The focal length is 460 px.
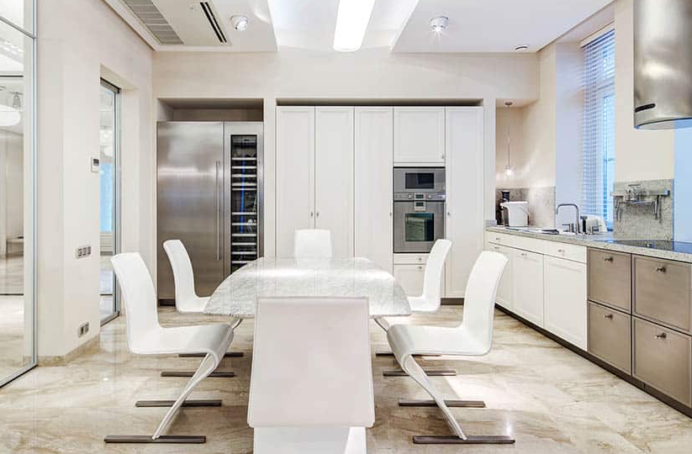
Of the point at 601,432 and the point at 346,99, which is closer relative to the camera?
the point at 601,432

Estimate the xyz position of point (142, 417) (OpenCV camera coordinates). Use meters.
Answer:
(-1.10, 1.03, 2.49)

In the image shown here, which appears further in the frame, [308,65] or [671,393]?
[308,65]

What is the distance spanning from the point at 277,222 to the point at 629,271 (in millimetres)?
3433

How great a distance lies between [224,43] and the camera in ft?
15.6

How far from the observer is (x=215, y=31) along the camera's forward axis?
14.3 ft

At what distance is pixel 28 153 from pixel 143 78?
1.96m

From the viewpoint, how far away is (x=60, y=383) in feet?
9.72

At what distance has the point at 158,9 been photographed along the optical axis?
3869mm

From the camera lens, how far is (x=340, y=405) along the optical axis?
153cm

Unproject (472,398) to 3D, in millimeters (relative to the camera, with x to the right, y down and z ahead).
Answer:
(755, 1022, 2770)

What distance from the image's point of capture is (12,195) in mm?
3067

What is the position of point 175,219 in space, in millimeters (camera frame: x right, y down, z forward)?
(-1917, -90, 5195)

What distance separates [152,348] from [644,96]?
3.12m

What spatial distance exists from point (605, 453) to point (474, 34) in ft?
12.5

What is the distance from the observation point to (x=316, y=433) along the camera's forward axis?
173cm

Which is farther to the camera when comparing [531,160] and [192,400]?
[531,160]

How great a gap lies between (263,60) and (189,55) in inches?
32.3

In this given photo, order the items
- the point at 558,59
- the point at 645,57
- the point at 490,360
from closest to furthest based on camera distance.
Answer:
the point at 645,57
the point at 490,360
the point at 558,59

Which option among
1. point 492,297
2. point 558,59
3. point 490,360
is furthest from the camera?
point 558,59

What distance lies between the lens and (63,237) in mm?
3283

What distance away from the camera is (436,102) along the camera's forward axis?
543cm

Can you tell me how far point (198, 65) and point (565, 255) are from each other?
4189mm
